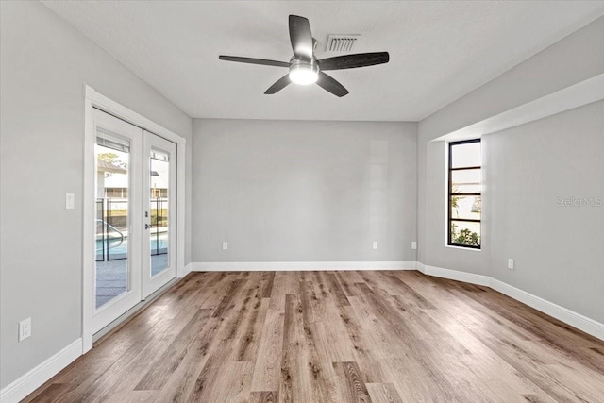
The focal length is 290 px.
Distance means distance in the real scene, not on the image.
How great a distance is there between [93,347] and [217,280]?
2007 millimetres

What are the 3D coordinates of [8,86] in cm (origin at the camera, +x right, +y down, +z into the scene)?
(-178, -70, 174)

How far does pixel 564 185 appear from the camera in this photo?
3066 mm

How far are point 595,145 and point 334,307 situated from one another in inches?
121

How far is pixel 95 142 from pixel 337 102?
2.90 meters

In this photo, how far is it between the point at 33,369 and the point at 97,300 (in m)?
0.89

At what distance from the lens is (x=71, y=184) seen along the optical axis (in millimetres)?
2242

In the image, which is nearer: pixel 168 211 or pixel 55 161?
pixel 55 161

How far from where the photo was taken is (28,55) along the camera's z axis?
73.8 inches

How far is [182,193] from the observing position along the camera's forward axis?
181 inches

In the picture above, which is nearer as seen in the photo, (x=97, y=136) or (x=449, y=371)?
(x=449, y=371)

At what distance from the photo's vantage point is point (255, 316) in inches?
121

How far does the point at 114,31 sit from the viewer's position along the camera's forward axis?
2359 mm

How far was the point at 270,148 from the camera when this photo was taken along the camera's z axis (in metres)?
4.99

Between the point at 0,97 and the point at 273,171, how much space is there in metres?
3.53

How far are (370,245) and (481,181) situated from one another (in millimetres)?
1980

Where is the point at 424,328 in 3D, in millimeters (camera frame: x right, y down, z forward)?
(1194, 1245, 2811)

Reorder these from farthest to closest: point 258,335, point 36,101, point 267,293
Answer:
point 267,293
point 258,335
point 36,101

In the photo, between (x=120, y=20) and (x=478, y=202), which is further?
(x=478, y=202)

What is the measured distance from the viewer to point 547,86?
2.60 meters

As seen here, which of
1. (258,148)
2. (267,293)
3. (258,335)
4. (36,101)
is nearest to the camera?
(36,101)

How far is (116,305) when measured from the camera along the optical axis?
301 centimetres

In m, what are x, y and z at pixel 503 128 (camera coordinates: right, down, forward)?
(2.68, -0.97, 3.82)
